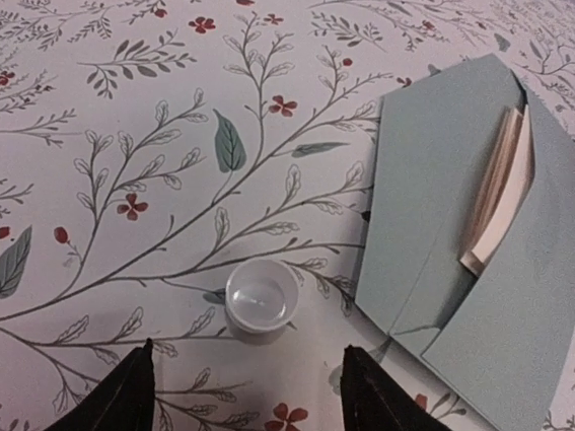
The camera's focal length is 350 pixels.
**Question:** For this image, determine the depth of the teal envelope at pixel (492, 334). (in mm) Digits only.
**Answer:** 110

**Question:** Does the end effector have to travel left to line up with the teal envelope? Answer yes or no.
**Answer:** no

